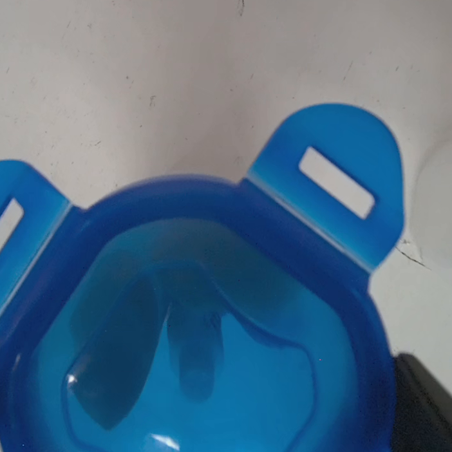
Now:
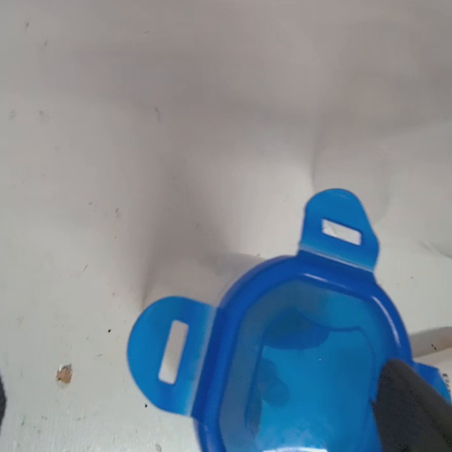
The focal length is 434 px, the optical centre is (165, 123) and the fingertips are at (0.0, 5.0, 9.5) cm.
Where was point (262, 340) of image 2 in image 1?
[132, 289]
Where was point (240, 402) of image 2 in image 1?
[71, 354]
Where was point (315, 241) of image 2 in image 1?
[279, 177]
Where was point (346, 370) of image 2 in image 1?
[262, 409]
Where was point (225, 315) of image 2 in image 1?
[79, 220]
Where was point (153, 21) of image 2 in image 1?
out of view
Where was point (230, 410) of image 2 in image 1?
[53, 356]
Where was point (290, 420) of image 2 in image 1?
[154, 429]
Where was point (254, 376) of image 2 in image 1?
[104, 334]
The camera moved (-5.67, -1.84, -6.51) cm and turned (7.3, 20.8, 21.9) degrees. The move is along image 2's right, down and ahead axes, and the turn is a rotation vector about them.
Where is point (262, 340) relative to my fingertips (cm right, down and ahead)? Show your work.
In image 1: (132, 289)
Lens distortion: small
Corrected for the turn = (132, 289) rotated by (-7.3, -20.8, -21.9) degrees = (47, 403)
Parallax in x = 47 - 262 = -215 px
Pixels from centre = 47 - 165 = -118 px
Depth = (focal length × move right - pixels from centre × move ahead) / parallax = (434 × (-5.67) - (-118) × (-6.51)) / (-215) = (-2460.78 - 768.18) / (-215) = -3228.96 / (-215) = 15.0 cm
Right of the camera ≈ 3.3 cm
Down from the camera ≈ 7.0 cm
Offset = (right, down, depth) - fingertips = (3.3, 7.0, 15.0) - (0.0, 5.0, 9.5) = (3.3, 2.0, 5.5) cm
If I closed now, would that point be between the fingertips? no
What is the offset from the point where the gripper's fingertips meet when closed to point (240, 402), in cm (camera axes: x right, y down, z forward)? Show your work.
In image 1: (71, 354)
Lens distortion: small
Corrected for the turn = (71, 354) rotated by (-7.3, -20.8, -21.9) degrees = (4, 522)
Parallax in x = 4 - 240 = -236 px
Pixels from centre = 4 - 165 = -161 px
Depth = (focal length × move right - pixels from centre × move ahead) / parallax = (434 × (-5.67) - (-161) × (-6.51)) / (-236) = (-2460.78 - 1048.11) / (-236) = -3508.89 / (-236) = 14.9 cm
Right of the camera ≈ 2.5 cm
Down from the camera ≈ 9.0 cm
Offset = (right, down, depth) - fingertips = (2.5, 9.0, 14.9) - (0.0, 5.0, 9.5) = (2.5, 4.0, 5.4) cm
If I closed now, would that point be between the fingertips? no
